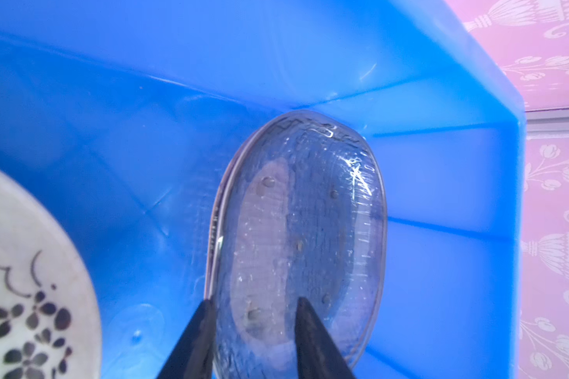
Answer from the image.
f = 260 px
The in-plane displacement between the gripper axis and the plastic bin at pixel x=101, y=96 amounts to six centimetres left and six centimetres up.
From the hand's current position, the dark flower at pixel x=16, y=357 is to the left.
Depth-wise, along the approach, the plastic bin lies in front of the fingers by four centimetres.
